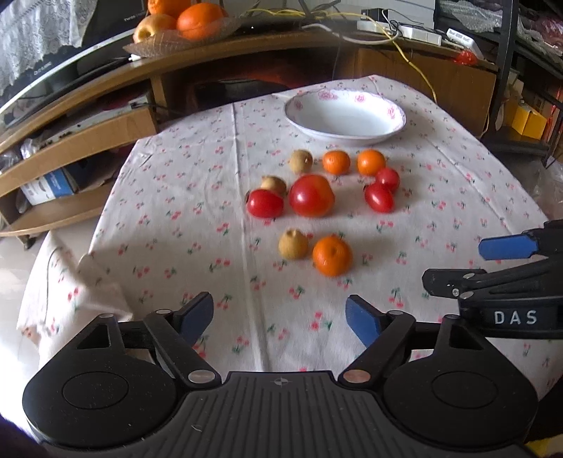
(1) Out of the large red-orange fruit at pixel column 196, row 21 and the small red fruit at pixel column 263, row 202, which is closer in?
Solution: The small red fruit is the nearer one.
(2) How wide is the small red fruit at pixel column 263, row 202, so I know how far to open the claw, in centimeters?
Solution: I'd put it at 3 centimeters.
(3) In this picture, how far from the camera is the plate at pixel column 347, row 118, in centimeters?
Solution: Somewhere near 38 centimeters.
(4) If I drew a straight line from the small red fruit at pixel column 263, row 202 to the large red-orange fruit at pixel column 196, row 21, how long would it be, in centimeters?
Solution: About 35 centimeters apart.
